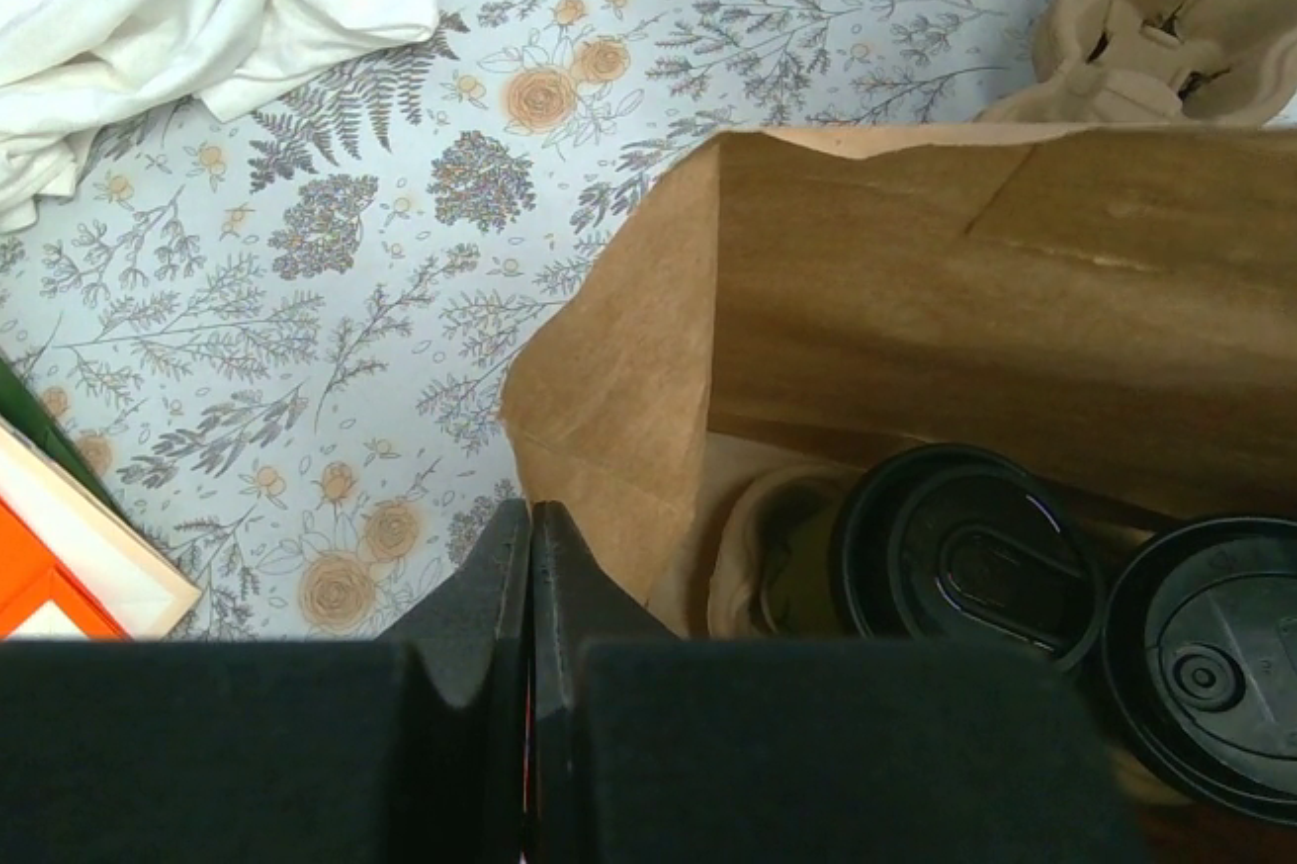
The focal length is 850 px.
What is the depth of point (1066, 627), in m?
0.259
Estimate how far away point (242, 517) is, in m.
0.443
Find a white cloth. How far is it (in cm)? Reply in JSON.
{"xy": [153, 8], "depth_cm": 46.2}
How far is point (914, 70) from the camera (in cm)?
45.6
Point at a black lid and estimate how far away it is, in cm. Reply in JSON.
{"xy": [1240, 657], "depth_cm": 24.0}
